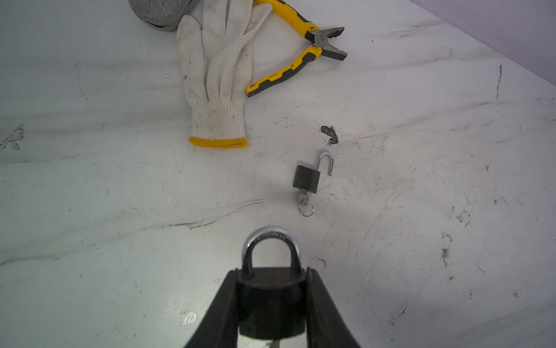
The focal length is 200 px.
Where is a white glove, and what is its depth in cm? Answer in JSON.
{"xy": [215, 48], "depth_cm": 24.9}
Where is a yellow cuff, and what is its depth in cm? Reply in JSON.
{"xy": [236, 143], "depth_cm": 24.4}
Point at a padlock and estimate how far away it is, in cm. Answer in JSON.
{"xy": [271, 288], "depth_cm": 7.9}
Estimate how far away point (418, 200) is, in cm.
30.5
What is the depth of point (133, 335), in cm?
21.0
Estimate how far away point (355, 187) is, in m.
0.284
